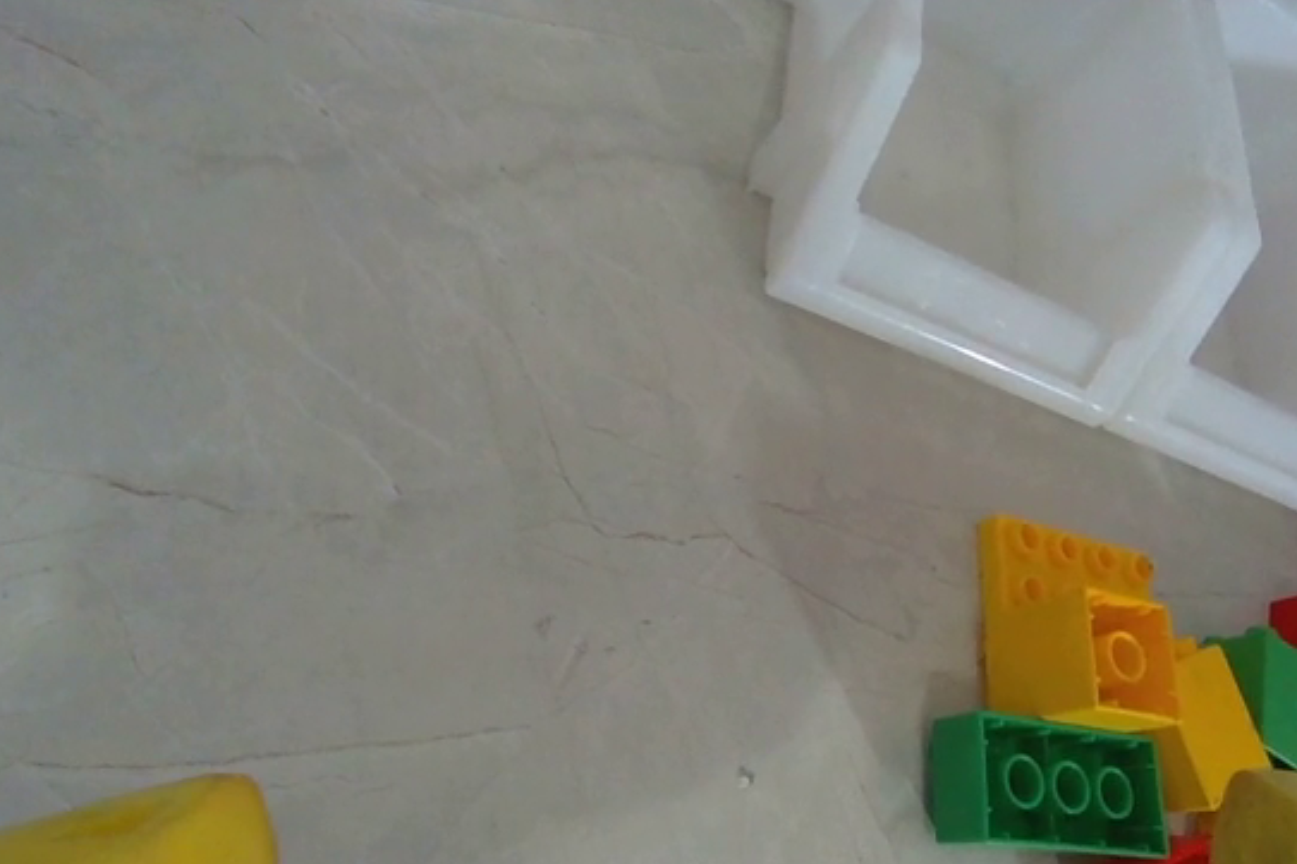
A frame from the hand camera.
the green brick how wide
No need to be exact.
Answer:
3 centimetres
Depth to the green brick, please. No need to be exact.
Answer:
24 centimetres
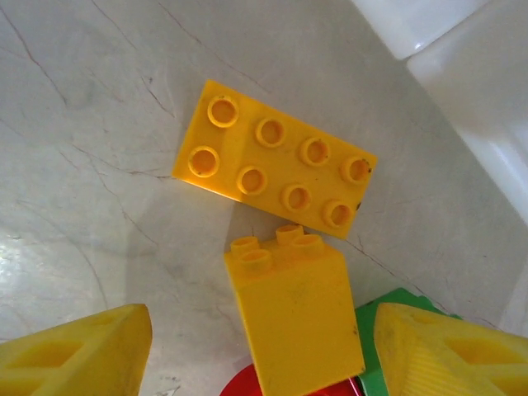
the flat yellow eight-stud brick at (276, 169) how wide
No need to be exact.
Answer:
3 centimetres
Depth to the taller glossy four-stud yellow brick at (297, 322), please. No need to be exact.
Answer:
9 centimetres
